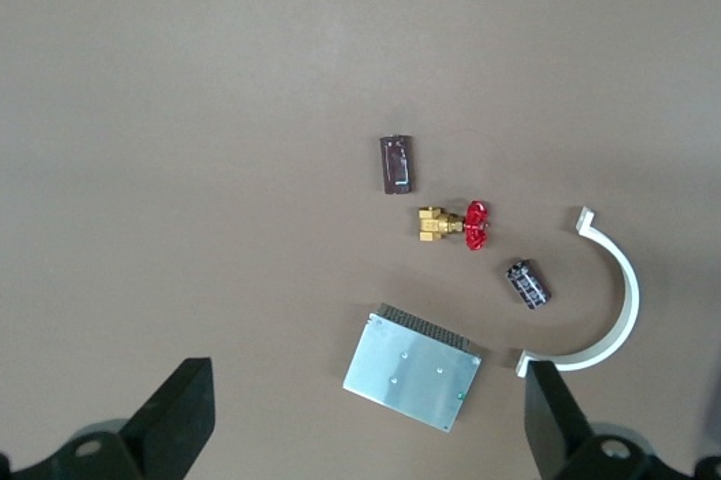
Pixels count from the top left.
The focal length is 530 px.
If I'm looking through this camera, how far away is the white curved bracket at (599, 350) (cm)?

56.8 centimetres

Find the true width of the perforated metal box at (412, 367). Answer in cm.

12.9 centimetres

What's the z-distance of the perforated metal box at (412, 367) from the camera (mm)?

582 millimetres

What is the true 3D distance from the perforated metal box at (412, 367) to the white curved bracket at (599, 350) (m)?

0.203 metres

